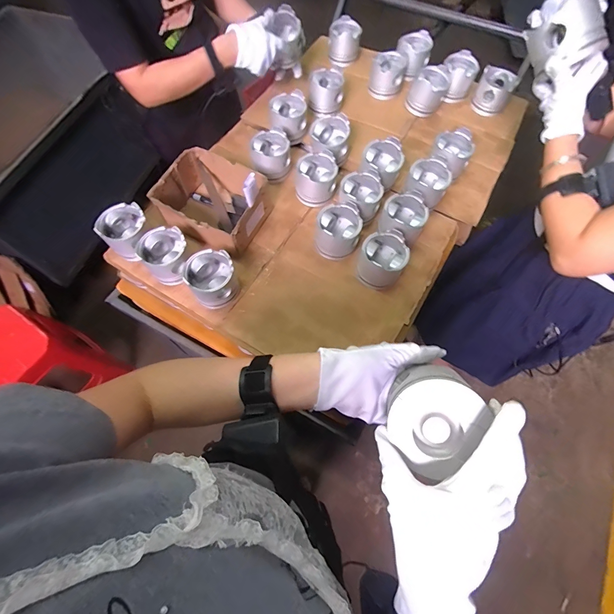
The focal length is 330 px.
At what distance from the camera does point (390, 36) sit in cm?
117.8

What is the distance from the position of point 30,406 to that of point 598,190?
77.3 cm

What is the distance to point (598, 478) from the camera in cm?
131.1

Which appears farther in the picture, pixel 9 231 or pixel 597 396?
pixel 597 396

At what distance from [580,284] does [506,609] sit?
1.242m

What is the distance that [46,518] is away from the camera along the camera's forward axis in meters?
0.182

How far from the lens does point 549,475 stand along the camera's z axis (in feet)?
4.408

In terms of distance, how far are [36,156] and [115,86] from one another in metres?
0.425

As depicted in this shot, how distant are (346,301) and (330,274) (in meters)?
0.069

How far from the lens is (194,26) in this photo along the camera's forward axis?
84.8 centimetres

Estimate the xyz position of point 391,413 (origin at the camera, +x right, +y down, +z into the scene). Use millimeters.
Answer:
(81, 102, 312)

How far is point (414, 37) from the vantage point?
891 millimetres

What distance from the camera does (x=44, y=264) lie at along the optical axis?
1.330 metres

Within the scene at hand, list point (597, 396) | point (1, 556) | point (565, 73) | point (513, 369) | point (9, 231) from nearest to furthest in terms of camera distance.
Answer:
1. point (1, 556)
2. point (565, 73)
3. point (513, 369)
4. point (9, 231)
5. point (597, 396)

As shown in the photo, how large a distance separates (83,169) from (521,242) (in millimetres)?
1428

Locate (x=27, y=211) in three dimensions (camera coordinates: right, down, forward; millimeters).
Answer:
(-953, -325, 1115)

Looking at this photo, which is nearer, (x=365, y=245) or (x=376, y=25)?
(x=365, y=245)

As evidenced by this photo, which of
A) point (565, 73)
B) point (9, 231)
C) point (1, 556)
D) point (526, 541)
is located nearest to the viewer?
point (1, 556)

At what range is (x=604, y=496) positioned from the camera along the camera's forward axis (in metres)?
1.281

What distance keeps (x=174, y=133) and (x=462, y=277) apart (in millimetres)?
933

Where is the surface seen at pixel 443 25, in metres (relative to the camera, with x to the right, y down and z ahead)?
(0.482, -0.996, 1.155)

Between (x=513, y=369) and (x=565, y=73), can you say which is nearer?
(x=565, y=73)

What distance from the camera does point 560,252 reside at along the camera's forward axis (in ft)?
1.719
